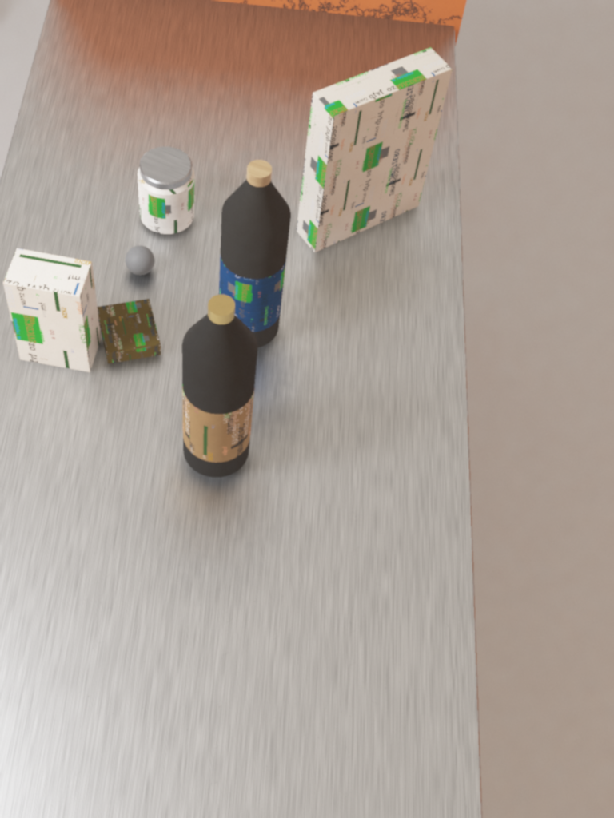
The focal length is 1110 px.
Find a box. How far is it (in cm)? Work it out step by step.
Pixel: (129, 331)
Endpoints: (102, 335), (155, 326)
Span in the image = √((155 - 102)² + (335 - 326)²) = 54 px
Real span ≈ 7.5 cm
Distance = focal length · real span / span in the image = 1110 · 7.5 / 54 = 154.2 cm
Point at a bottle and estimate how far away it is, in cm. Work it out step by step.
Pixel: (255, 251)
Endpoints: (220, 252), (286, 254)
Span in the image = √((286 - 220)² + (254 - 252)²) = 66 px
Real span ≈ 8.6 cm
Distance = focal length · real span / span in the image = 1110 · 8.6 / 66 = 144.6 cm
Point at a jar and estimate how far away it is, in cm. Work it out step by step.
Pixel: (166, 190)
Endpoints: (165, 146), (165, 233)
Span in the image = 233 - 146 = 87 px
Real span ≈ 12.8 cm
Distance = focal length · real span / span in the image = 1110 · 12.8 / 87 = 163.3 cm
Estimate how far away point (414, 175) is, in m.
1.683
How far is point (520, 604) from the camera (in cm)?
218.4
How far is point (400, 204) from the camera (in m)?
1.722
